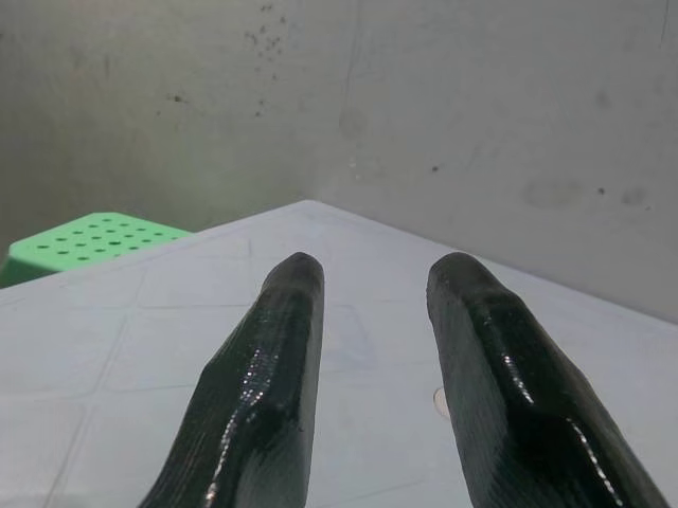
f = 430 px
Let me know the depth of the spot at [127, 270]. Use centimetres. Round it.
Around 45 centimetres.
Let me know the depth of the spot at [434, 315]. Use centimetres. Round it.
Around 10 centimetres.
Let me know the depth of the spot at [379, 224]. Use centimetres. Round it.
Around 84 centimetres.
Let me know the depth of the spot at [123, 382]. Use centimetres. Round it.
Around 30 centimetres.
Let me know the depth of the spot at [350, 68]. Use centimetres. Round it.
Around 81 centimetres.
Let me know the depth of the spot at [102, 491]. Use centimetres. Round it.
Around 23 centimetres.
